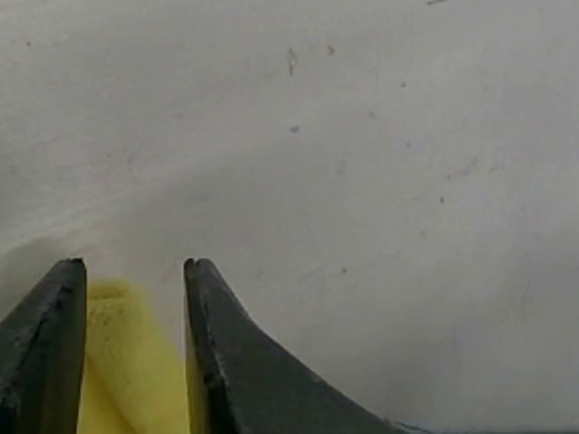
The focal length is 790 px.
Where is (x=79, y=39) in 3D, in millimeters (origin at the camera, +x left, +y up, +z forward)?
(53, 45, 192)

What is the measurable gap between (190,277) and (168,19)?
0.094 meters

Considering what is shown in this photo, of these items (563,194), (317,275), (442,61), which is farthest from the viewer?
(563,194)

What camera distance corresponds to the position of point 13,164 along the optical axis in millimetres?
186

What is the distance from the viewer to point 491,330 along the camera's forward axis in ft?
0.972

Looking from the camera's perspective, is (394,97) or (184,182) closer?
(184,182)

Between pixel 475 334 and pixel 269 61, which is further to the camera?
pixel 475 334

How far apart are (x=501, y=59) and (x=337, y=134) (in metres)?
0.077

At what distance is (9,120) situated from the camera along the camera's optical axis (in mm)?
184

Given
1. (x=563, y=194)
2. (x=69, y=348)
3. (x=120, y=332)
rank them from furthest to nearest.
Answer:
(x=563, y=194) > (x=120, y=332) > (x=69, y=348)

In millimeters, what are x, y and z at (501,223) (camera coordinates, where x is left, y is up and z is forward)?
(-74, -1, 293)

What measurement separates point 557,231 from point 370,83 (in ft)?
0.353

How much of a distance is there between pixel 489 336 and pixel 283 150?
0.371ft

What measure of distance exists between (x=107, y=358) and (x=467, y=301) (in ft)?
0.461

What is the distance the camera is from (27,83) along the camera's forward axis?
186 millimetres

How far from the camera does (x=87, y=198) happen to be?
199mm

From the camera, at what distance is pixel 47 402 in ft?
0.280

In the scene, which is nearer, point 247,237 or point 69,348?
point 69,348

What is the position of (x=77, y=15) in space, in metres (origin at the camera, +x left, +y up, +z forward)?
(0.054, 0.051, 0.191)

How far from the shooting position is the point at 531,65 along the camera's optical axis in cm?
29.4

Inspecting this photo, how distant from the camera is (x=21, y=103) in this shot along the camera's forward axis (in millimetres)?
185

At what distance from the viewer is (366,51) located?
0.248 meters

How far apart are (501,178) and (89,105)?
0.158 metres
